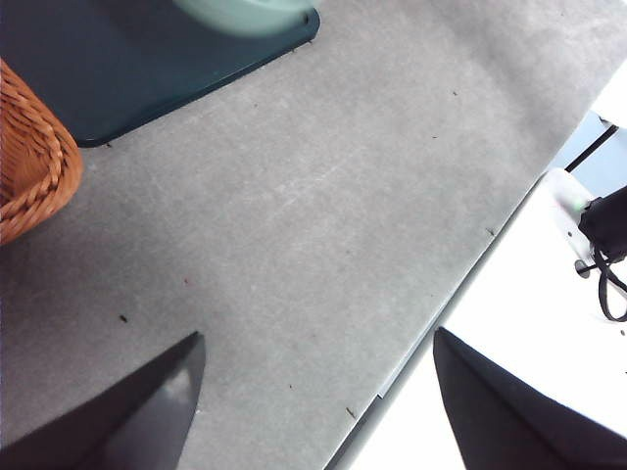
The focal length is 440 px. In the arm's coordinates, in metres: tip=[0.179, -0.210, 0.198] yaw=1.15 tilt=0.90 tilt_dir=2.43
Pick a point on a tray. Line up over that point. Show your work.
Tray: pixel (126, 69)
Going straight down, the gripper lands at: (225, 417)
Gap right in the image ≈ -0.098 m
Gap up in the image ≈ 0.236 m
Image right, in the arm's axes = (cos(yaw), sin(yaw)) = (cos(1.15), sin(1.15)) = (0.408, 0.913)
Image up, in the arm's axes = (-sin(yaw), cos(yaw)) = (-0.913, 0.408)
Move = gap right × image right + gap up × image up = -0.098 × (0.408, 0.913) + 0.236 × (-0.913, 0.408) = (-0.255, 0.007) m
Target = tip + move = (0.179, -0.210) + (-0.255, 0.007) = (-0.076, -0.203) m
Distance to move = √((-0.255)² + 0.007²) = 0.255 m
Lined up already (within 0.02 m)? 0.255 ≥ 0.02, so no
